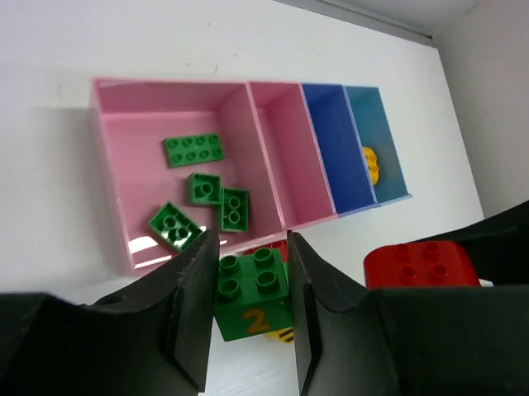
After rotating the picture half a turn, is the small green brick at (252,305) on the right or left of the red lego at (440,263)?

right

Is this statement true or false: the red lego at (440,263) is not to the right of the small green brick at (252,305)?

false

